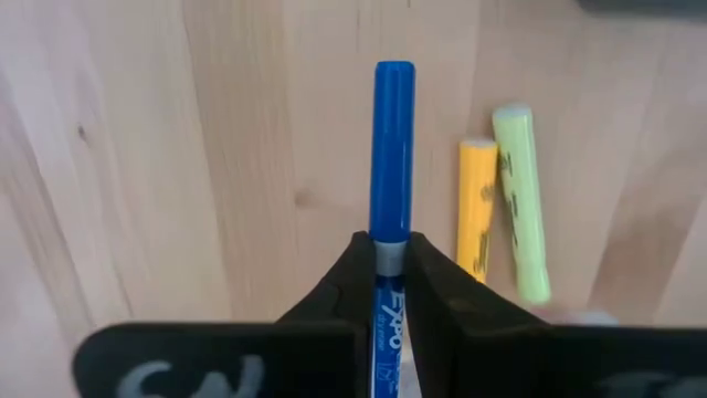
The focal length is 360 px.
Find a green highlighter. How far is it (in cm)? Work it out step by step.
Pixel: (514, 137)
Edges: (507, 206), (539, 203)
Span in the image = √((539 - 507)² + (206 - 203)²) = 32 px
Real span ≈ 1.7 cm
Distance = focal length × real span / span in the image = 360 × 1.7 / 32 = 19.1 cm
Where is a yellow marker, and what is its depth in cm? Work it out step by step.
Pixel: (477, 149)
Edges: (459, 210), (492, 211)
Span in the image = √((492 - 459)² + (211 - 210)²) = 33 px
Real span ≈ 1.8 cm
Distance = focal length × real span / span in the image = 360 × 1.8 / 33 = 19.6 cm
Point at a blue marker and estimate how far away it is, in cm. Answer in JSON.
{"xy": [393, 106], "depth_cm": 9.2}
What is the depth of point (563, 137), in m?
0.20
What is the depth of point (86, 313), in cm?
21.0
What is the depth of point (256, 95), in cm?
18.3
